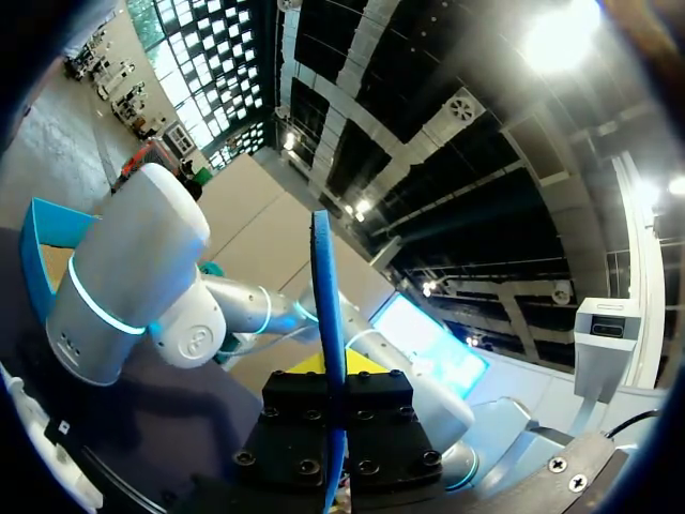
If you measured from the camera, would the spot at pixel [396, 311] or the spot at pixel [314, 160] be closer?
the spot at pixel [396, 311]
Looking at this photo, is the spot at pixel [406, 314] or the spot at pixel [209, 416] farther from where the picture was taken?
the spot at pixel [406, 314]
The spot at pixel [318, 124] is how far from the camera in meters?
approximately 5.81 meters
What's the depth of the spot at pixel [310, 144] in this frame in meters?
approximately 6.79 meters
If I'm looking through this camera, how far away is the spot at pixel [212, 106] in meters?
approximately 4.80 meters
